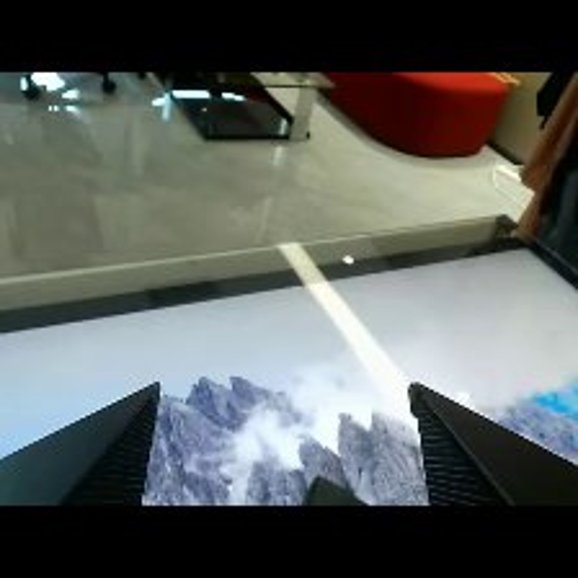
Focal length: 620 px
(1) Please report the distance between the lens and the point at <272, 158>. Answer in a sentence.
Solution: That's 1.34 meters.
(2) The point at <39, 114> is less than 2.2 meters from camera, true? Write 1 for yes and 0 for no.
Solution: 1
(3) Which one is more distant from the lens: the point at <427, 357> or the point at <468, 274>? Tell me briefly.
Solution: Farther: the point at <468, 274>
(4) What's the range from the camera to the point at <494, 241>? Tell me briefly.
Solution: 1.22 meters or so.
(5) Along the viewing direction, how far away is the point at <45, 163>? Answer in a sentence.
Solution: It's roughly 1.17 meters from the lens.
